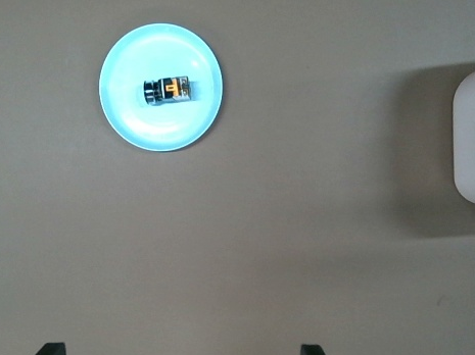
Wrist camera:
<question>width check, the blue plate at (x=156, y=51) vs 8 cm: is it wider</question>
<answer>Yes.</answer>
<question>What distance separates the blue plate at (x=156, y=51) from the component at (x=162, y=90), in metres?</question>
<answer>Roughly 0.070 m.</answer>
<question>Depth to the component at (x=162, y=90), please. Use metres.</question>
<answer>Roughly 0.571 m.</answer>
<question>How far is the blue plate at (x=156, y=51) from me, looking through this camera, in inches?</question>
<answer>Roughly 23.4 in.</answer>
